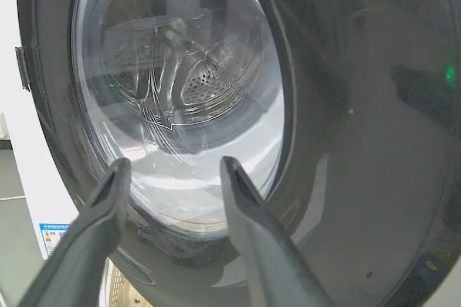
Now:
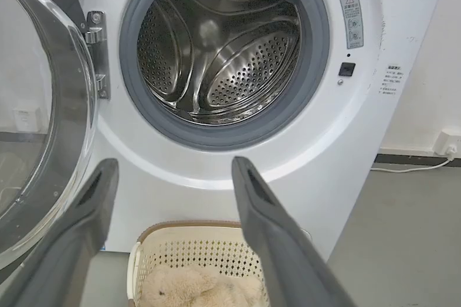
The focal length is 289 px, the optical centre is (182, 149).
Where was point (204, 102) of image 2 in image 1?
[178, 101]
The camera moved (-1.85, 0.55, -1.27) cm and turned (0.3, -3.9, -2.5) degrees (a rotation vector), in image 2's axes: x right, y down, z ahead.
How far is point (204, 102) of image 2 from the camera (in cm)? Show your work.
In image 1: (178, 101)
Lens distortion: small
Corrected for the turn = (178, 101) rotated by (-0.3, 3.9, 2.5) degrees = (200, 103)
Parallax in x = 200 - 204 = -4 px, too small to triangulate
Estimated depth ≈ 88.2 cm
